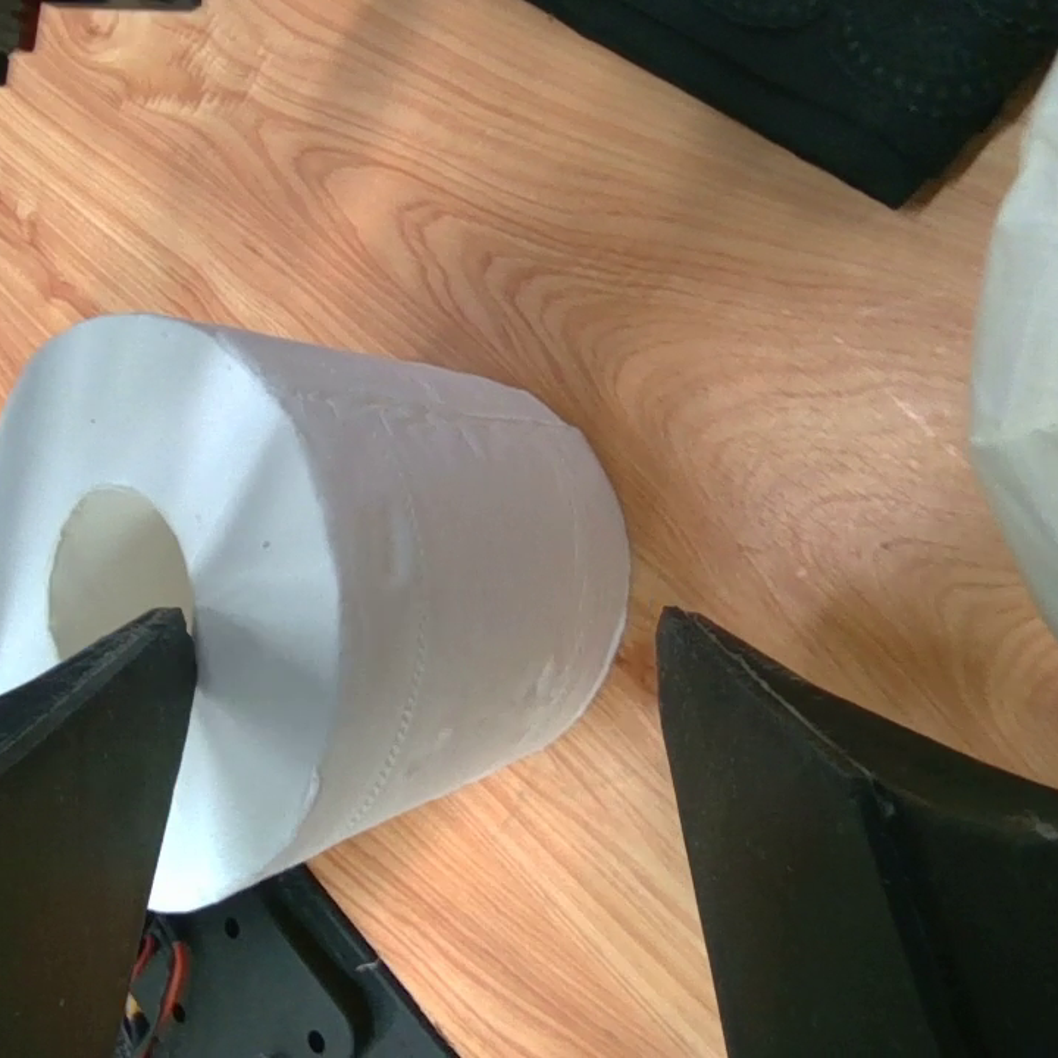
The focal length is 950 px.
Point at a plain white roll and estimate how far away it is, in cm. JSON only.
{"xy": [348, 501], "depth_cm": 13.8}
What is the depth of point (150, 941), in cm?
28.5
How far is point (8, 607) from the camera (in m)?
0.180
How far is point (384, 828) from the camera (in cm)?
25.3
